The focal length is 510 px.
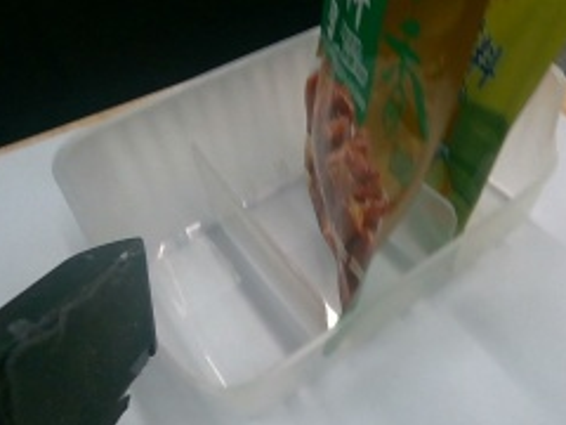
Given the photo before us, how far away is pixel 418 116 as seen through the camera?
0.595 ft

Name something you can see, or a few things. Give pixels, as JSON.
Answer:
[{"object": "clear plastic tray", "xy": [208, 239]}]

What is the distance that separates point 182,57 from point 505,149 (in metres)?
1.138

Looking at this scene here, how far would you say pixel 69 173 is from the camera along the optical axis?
0.254m

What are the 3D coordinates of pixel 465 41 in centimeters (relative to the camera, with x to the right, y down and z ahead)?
(5.9, -5.6, 16.1)

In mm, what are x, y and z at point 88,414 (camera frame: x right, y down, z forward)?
(-26, 27, 72)

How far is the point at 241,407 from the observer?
0.770ft

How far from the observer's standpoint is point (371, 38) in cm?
18.3

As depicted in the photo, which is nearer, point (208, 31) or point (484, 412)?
point (484, 412)

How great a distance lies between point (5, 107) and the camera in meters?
1.220

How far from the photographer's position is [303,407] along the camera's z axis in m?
0.246

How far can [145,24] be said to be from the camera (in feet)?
3.985

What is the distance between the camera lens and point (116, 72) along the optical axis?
4.161ft

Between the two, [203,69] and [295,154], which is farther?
[203,69]

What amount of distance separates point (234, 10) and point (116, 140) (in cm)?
110.2

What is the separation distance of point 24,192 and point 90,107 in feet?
3.267

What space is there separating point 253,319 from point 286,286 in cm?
2.6

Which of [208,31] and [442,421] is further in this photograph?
[208,31]
